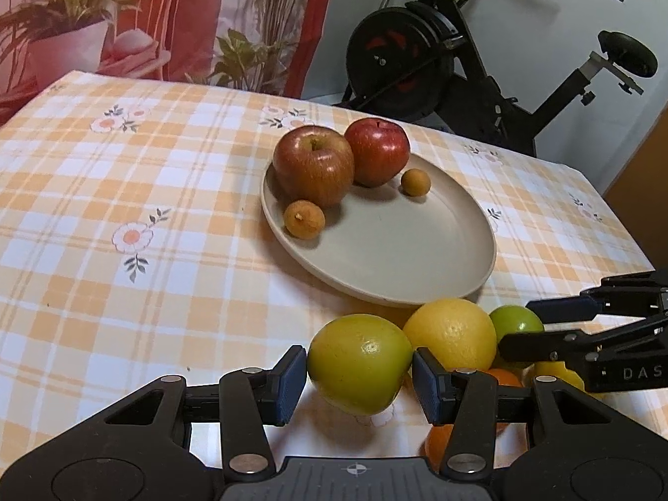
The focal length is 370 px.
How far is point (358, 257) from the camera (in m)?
0.274
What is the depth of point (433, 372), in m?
0.118
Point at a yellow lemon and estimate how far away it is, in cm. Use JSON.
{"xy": [454, 328], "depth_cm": 19.6}
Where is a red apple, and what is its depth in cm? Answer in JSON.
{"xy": [314, 160], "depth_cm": 25.3}
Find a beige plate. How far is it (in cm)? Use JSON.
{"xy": [385, 247], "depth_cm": 29.1}
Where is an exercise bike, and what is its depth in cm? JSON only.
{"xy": [402, 53], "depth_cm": 120.8}
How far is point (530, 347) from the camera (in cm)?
19.6
